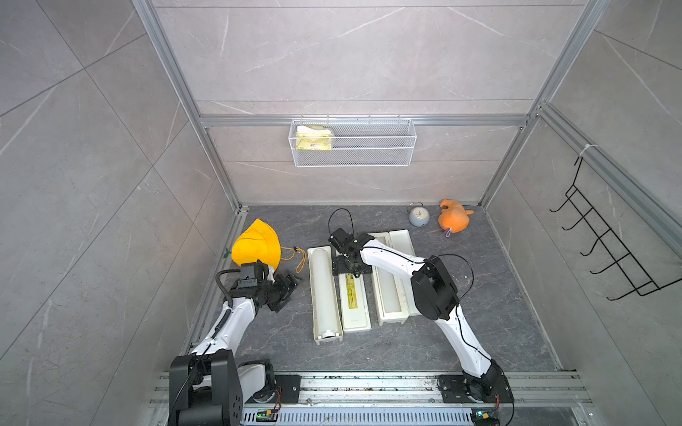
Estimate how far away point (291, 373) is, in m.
0.78
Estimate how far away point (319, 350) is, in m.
0.82
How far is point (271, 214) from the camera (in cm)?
119.7
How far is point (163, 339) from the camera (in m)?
0.79
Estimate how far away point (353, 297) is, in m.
0.90
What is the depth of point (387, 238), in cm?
101.2
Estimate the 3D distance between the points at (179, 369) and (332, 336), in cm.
45.8
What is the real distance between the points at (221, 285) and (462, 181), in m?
1.05
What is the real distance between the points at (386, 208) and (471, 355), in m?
0.72
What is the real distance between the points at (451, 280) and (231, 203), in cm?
103.2
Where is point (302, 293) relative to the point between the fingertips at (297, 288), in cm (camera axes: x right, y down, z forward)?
0.4, 3.5, 7.1
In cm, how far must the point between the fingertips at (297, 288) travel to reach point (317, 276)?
8.7
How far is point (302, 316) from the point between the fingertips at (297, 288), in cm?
10.4
